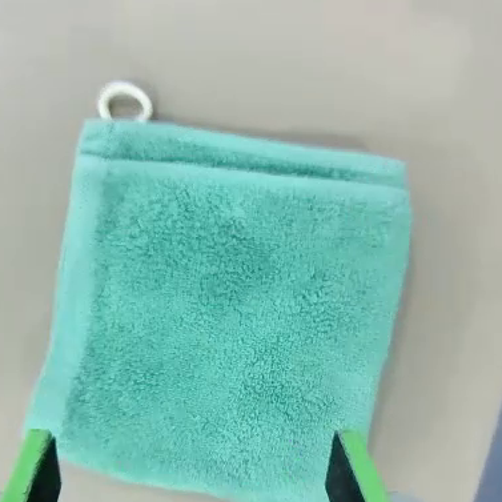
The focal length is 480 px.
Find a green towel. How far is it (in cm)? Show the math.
Pixel: (232, 266)
Edges: (189, 490), (254, 139)
Apparent size = √((254 − 189)² + (490 − 139)²) = 357 px
True size ≈ 17.9 cm
Distance = focal length × true size ÷ apparent size = 480 × 17.9 ÷ 357 = 24.1 cm
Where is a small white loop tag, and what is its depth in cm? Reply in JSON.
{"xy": [117, 89], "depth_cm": 24.3}
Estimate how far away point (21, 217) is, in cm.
26.6
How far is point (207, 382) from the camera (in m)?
0.23
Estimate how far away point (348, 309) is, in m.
0.21
